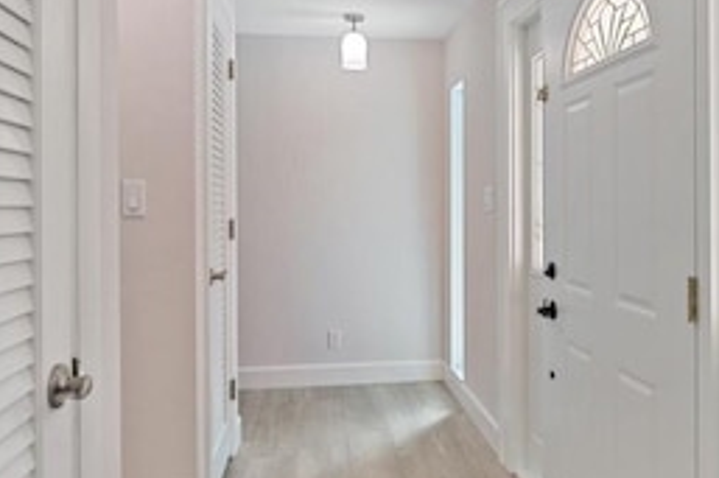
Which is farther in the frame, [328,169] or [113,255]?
[328,169]

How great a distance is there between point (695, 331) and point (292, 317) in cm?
340

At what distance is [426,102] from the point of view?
461 cm

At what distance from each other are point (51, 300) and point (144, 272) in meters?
1.36

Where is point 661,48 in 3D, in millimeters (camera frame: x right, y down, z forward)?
(785, -493, 1597)

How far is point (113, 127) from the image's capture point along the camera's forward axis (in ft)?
4.38

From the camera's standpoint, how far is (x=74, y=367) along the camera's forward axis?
1.12m

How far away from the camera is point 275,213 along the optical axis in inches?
182

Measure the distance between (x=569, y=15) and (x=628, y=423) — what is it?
1369mm

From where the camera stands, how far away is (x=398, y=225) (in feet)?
15.4

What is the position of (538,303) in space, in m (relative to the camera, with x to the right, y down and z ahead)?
(0.78, 0.26, 2.78)

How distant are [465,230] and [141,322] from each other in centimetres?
206

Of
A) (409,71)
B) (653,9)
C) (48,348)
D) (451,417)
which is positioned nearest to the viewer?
(48,348)

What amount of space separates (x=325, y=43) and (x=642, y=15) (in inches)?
122

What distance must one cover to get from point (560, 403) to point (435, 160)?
8.30ft

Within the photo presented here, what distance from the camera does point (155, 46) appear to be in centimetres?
231

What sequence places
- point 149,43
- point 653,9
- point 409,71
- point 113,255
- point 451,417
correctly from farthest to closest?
point 409,71
point 451,417
point 149,43
point 653,9
point 113,255

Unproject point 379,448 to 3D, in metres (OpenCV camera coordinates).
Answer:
(0.13, 1.06, 3.48)

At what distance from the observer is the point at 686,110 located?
1.50 metres

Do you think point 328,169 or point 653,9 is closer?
point 653,9

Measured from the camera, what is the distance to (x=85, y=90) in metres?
1.14

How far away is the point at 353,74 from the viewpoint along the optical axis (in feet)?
15.0

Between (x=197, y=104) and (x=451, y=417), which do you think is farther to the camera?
(x=451, y=417)
